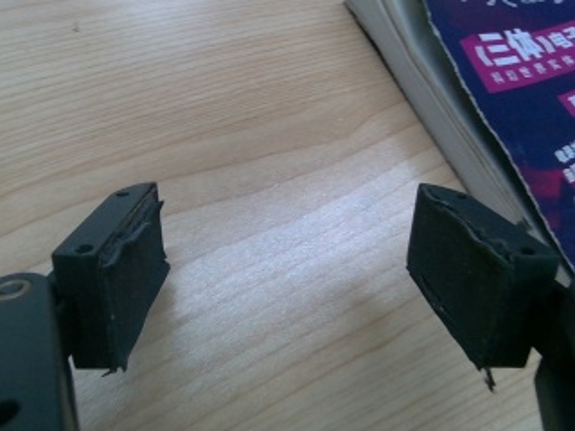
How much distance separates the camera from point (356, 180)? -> 13.7 centimeters.
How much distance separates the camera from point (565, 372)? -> 6.8 centimeters.
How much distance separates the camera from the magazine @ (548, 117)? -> 14.8 centimeters.
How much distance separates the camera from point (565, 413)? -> 6.5 centimeters.
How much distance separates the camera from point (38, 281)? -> 6.5 centimeters.
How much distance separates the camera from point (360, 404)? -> 10.5 centimeters.
